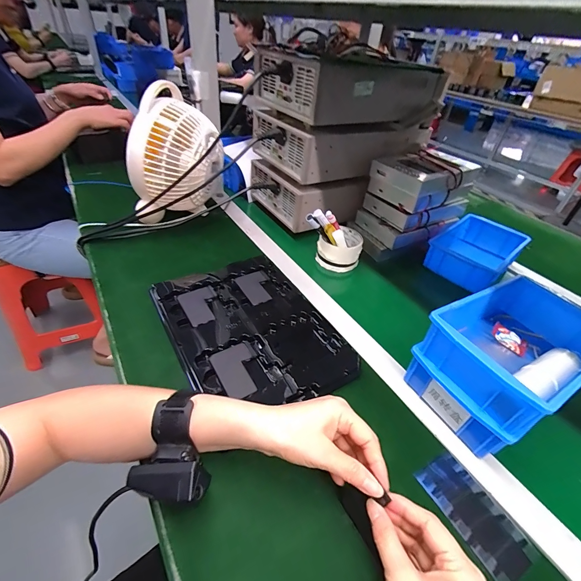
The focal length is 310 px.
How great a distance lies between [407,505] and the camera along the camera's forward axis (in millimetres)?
262

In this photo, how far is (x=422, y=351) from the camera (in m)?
0.380

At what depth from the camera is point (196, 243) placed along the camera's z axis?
2.103 feet

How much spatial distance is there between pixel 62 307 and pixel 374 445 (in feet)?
5.548

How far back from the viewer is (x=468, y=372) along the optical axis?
33.3cm

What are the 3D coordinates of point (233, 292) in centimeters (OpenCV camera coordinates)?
(-9.6, 0.3, 52.3)

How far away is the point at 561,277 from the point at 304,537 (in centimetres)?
79.3

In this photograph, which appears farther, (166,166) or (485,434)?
(166,166)

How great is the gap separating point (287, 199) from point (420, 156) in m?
0.301

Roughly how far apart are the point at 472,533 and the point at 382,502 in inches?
4.54

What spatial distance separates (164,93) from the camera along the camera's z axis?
2.010 ft

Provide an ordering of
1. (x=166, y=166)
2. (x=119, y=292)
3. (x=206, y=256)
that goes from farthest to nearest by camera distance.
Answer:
1. (x=206, y=256)
2. (x=166, y=166)
3. (x=119, y=292)

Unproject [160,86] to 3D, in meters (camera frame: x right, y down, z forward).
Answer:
(-0.244, -0.381, 0.583)

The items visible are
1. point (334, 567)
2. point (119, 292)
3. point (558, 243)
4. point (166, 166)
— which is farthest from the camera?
point (558, 243)

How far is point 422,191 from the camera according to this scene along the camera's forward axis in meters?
0.562

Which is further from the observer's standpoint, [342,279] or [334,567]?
[342,279]

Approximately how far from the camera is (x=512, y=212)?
0.847m

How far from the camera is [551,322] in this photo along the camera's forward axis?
0.420m

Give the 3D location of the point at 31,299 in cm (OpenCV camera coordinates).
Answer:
(-120.7, 4.2, 145.2)

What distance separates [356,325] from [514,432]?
0.837ft

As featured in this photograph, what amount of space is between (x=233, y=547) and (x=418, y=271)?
24.27 inches

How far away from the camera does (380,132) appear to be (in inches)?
25.04

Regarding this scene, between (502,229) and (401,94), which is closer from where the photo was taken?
(401,94)
